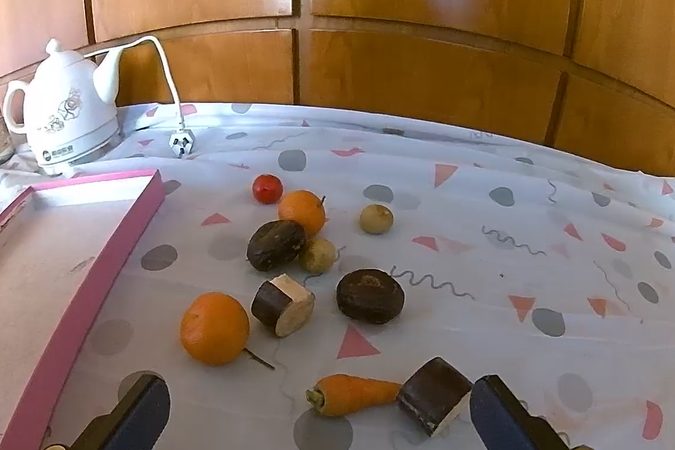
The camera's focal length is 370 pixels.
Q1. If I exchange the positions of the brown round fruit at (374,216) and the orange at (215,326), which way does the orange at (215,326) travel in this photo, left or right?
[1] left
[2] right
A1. [2] right

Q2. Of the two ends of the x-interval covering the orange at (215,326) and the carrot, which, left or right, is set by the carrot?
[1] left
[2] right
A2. [2] right

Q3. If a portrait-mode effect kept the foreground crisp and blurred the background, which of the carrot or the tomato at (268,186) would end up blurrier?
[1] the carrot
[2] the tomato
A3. [2] the tomato

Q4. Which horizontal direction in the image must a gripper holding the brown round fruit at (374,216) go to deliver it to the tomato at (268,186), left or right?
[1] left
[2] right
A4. [1] left

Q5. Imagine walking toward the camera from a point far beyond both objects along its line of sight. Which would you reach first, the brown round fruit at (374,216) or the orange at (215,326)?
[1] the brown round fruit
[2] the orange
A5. [1] the brown round fruit

